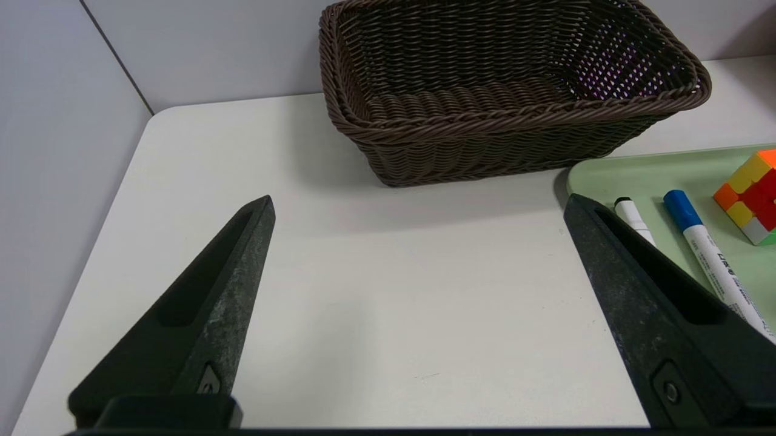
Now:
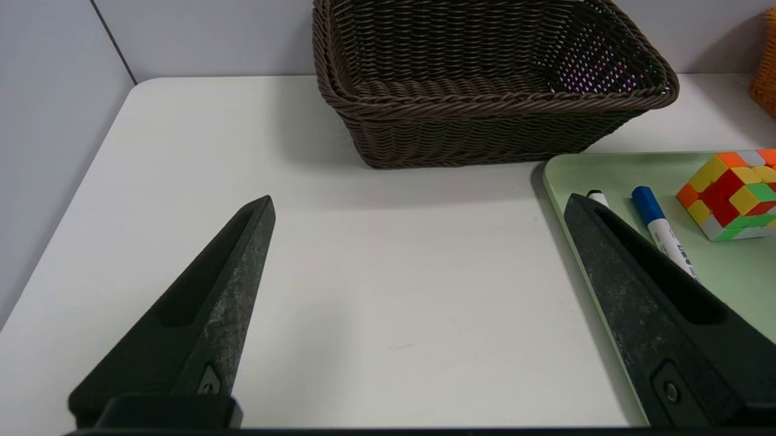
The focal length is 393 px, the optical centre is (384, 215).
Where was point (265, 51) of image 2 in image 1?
[276, 73]
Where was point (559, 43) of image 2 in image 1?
[576, 41]
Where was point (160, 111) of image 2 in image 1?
[177, 140]
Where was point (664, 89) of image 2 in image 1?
[695, 88]
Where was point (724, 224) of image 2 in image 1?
[769, 227]
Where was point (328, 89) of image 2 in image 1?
[339, 116]
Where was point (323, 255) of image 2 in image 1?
[344, 282]
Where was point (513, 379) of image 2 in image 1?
[547, 406]
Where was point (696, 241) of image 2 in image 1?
[738, 248]
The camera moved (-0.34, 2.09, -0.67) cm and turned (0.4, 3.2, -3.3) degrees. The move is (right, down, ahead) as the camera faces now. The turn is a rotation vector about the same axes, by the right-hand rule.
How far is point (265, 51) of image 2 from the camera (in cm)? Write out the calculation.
Same point in image 1: (276, 73)
Lens distortion: small
Without the rotation = (276, 73) rotated by (-0.4, -3.2, 3.3) degrees = (261, 67)
Disparity in y = 67 - 51 = 16 px
Pixels from centre = 67 - 215 = -148 px
Depth = (focal length * move down - pixels from centre * move ahead) / disparity = (393 * 2.09 - (-148) * (-0.67)) / 16 = (821.37 - 99.16) / 16 = 722.21 / 16 = 45.1 cm
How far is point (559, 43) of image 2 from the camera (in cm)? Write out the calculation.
Same point in image 1: (576, 41)
Lens distortion: small
Without the rotation = (576, 41) rotated by (-0.4, -3.2, 3.3) degrees = (558, 59)
Disparity in y = 59 - 43 = 16 px
Pixels from centre = 59 - 215 = -156 px
Depth = (focal length * move down - pixels from centre * move ahead) / disparity = (393 * 2.09 - (-156) * (-0.67)) / 16 = (821.37 - 104.52) / 16 = 716.85 / 16 = 44.8 cm
